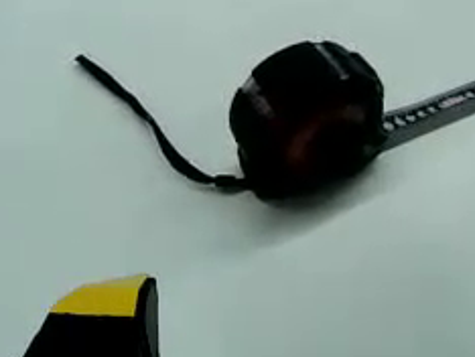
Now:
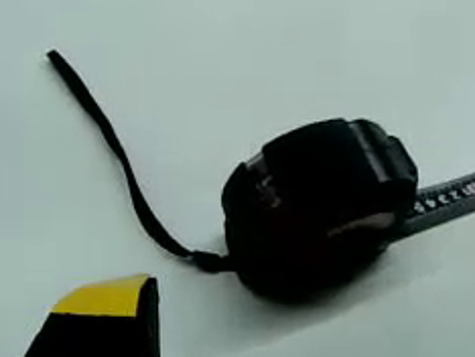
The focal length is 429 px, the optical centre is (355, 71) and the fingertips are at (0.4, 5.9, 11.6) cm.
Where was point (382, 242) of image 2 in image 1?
[370, 149]
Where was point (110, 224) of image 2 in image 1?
[145, 170]
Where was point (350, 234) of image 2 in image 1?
[332, 130]
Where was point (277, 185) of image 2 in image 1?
[268, 97]
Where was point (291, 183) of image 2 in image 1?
[280, 99]
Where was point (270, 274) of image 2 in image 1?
[276, 181]
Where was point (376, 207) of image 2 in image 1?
[347, 101]
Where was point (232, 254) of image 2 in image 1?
[244, 171]
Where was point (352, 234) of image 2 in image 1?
[334, 130]
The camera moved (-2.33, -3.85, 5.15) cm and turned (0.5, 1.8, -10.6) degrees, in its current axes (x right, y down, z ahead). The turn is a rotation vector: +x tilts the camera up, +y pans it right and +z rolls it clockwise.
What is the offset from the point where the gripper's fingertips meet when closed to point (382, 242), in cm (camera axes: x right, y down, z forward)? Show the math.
Same point in image 1: (370, 149)
Lens distortion: too large to triangulate
Depth ~ 20.5 cm
Right of the camera ~ 1.4 cm
Down from the camera ~ 8.7 cm
From the fingertips = (right, down, depth) - fingertips = (1.4, 8.7, 20.5) - (0.4, 5.9, 11.6) = (1.0, 2.8, 8.9) cm
Is that point where the fingertips would close? no
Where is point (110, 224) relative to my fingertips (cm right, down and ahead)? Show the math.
Same point in image 1: (145, 170)
Lens distortion: too large to triangulate
Depth ~ 18.4 cm
Right of the camera ~ -12.5 cm
Down from the camera ~ 7.8 cm
From the fingertips = (right, down, depth) - fingertips = (-12.5, 7.8, 18.4) - (0.4, 5.9, 11.6) = (-12.9, 1.9, 6.8) cm
Is that point where the fingertips would close? no
